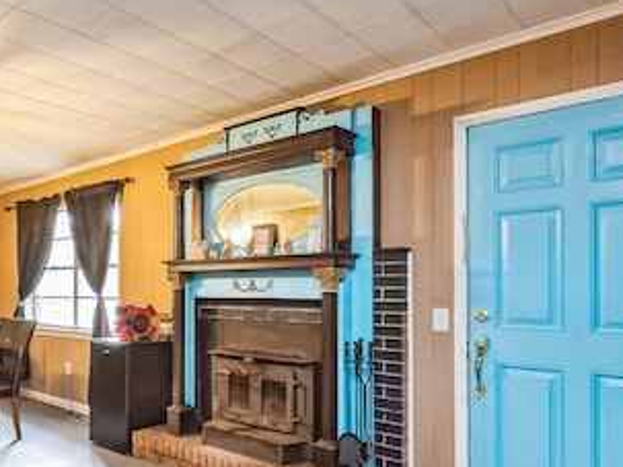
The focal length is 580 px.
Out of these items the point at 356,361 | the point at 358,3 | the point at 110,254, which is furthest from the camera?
the point at 110,254

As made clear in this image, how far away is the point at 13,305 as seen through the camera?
6052 mm

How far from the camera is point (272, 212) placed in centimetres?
382

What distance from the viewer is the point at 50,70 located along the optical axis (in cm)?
305

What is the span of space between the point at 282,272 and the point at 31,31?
6.40 ft

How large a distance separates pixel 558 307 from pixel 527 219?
44cm

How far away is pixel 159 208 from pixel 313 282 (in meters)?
1.74

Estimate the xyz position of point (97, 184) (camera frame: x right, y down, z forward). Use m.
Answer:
(-1.95, -0.45, 5.01)

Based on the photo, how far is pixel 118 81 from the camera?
3.27 meters

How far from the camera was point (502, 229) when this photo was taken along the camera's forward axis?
3096mm

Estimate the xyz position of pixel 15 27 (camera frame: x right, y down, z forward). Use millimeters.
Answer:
(-1366, -949, 2530)

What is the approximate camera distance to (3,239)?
6198mm

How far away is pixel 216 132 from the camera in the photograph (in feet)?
14.1

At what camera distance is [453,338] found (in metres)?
3.17

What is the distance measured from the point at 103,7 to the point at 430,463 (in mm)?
2761

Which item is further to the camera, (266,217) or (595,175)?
(266,217)

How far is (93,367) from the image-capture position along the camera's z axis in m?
4.13

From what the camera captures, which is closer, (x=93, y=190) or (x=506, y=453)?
(x=506, y=453)

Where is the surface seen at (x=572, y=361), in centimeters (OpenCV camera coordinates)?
(114, 59, 288)

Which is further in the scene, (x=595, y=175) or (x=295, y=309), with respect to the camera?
(x=295, y=309)

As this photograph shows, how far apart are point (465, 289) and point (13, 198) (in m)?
5.13

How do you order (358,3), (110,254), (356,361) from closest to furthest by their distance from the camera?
(358,3)
(356,361)
(110,254)

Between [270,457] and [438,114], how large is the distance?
2.10 metres
